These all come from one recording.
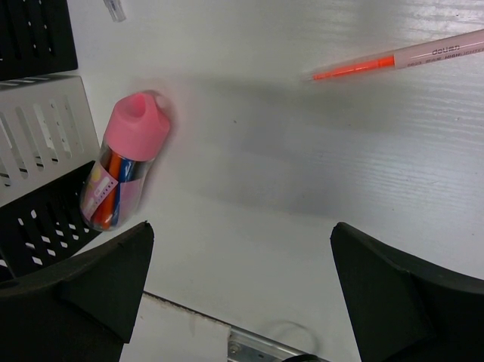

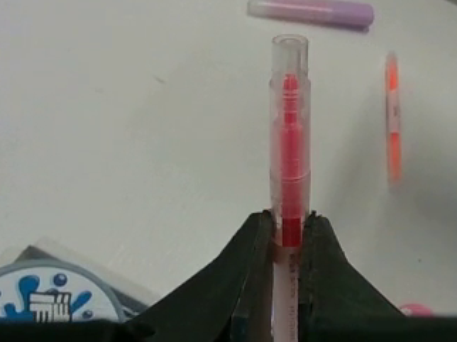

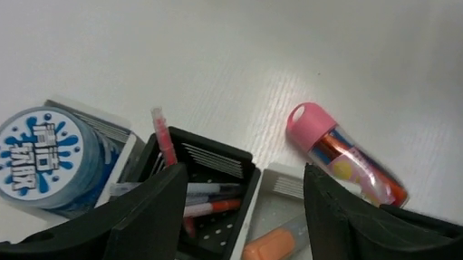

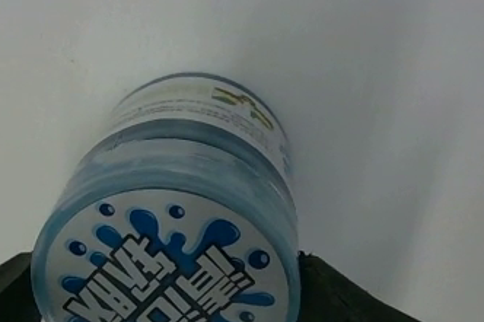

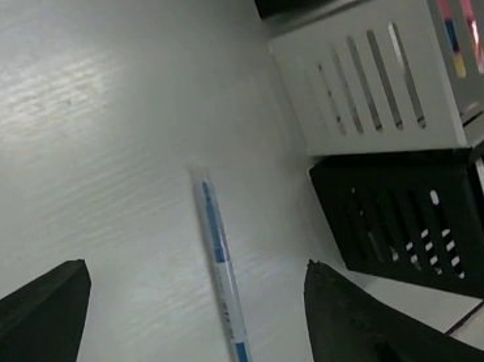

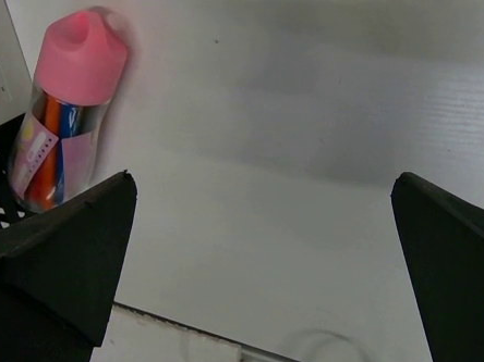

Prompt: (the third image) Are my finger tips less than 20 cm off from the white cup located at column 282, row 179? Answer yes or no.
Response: yes

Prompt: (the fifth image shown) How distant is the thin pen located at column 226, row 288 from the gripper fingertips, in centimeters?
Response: 14.0 cm

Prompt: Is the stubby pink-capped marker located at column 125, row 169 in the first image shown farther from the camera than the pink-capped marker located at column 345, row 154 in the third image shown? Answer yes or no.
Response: no

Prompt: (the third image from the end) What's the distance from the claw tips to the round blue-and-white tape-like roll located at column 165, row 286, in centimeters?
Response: 2.0 cm

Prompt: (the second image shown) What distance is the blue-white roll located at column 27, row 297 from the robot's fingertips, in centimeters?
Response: 10.9 cm

